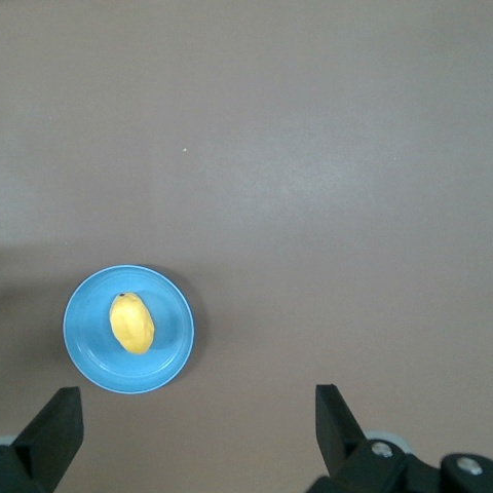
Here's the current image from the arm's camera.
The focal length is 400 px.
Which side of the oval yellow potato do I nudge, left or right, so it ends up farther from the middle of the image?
right
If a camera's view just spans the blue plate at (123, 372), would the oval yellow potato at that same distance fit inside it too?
yes
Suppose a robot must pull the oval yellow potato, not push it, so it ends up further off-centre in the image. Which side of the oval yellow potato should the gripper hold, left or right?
left
